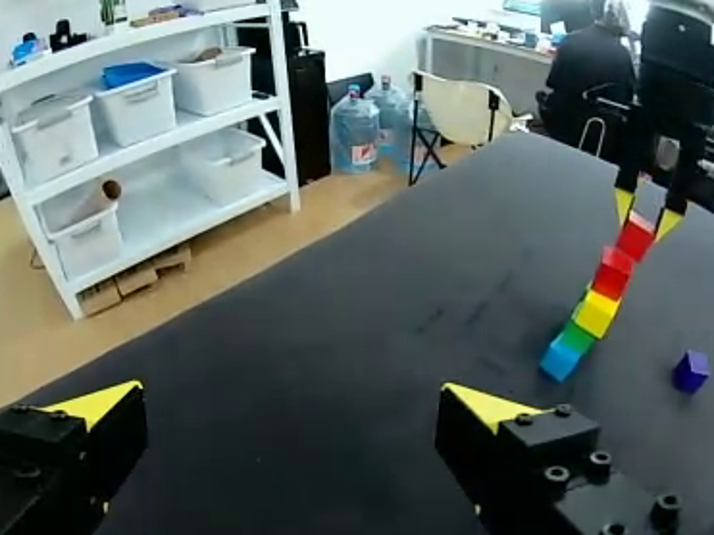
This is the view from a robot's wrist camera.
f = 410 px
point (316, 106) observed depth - 1.846 m
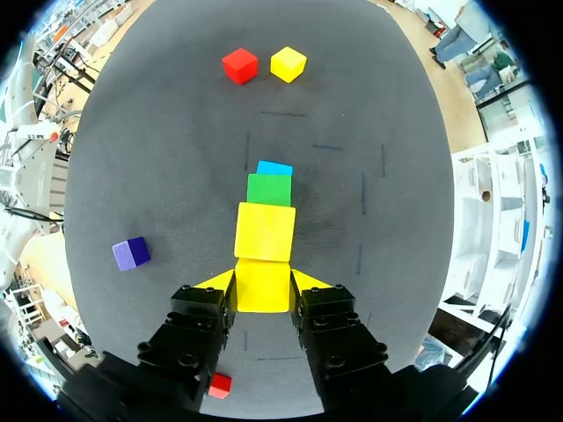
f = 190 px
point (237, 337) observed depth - 0.179 m
